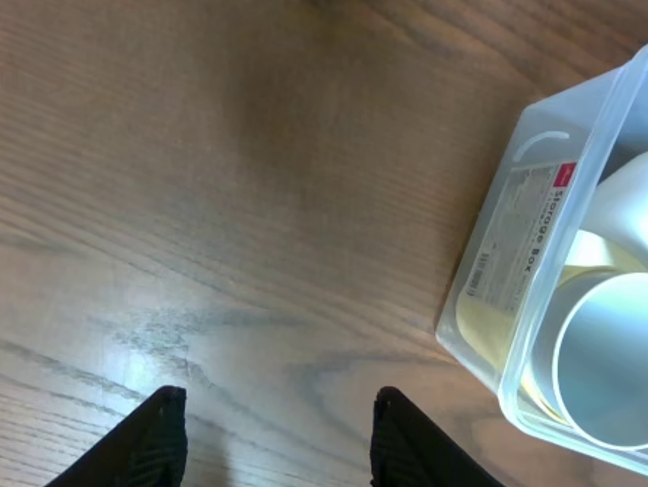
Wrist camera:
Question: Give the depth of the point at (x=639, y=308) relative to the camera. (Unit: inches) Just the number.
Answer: 8.9

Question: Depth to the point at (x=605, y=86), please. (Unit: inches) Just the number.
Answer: 9.0

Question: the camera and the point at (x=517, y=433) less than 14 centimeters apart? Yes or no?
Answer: no

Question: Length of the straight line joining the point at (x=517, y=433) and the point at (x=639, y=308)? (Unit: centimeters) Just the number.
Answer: 15.0

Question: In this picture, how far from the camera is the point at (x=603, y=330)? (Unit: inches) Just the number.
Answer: 9.2

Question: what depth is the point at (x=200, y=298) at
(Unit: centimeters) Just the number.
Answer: 28.1

